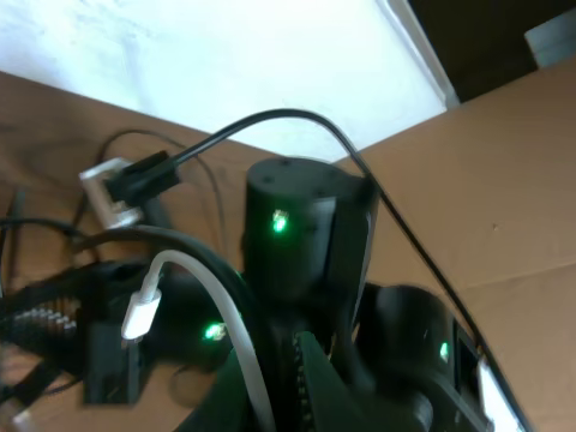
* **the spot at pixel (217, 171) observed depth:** 0.704 meters.
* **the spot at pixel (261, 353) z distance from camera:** 0.079 meters.
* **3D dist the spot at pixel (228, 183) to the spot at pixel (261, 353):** 0.652 meters.
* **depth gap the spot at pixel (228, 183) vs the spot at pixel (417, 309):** 0.483 meters.
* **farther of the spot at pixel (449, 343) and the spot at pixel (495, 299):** The spot at pixel (495, 299).
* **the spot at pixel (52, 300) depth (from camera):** 0.214 meters.
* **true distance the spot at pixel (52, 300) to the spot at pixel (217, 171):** 0.507 meters.
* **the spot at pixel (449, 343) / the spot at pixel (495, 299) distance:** 0.763 meters.
